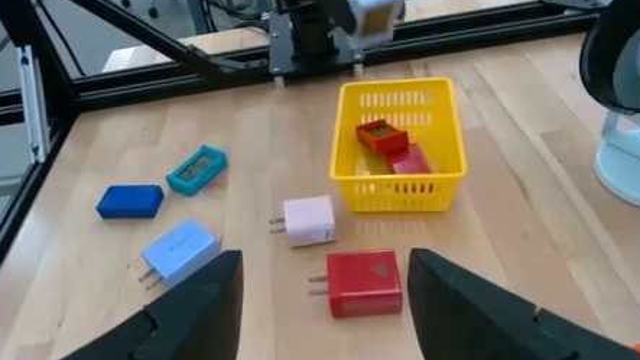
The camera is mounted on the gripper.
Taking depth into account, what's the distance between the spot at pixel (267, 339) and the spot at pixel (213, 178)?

approx. 21.0 cm

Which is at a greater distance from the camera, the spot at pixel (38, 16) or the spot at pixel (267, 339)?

the spot at pixel (38, 16)

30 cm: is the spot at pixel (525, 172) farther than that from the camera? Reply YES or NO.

YES

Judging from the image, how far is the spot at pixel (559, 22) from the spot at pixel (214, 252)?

approx. 54.1 cm

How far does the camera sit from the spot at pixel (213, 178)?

approx. 50.8 cm

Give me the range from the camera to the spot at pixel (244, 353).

approx. 35.1 cm

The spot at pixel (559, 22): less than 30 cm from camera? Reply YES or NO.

NO

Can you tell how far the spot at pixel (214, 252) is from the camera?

approx. 41.1 cm

